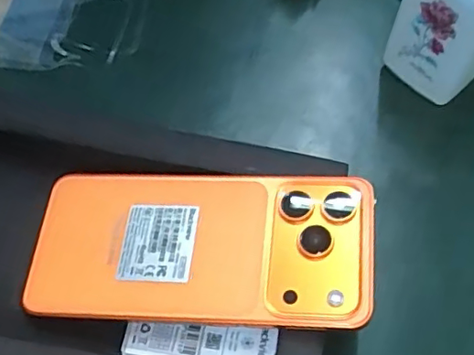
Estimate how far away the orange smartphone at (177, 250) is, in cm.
26.5
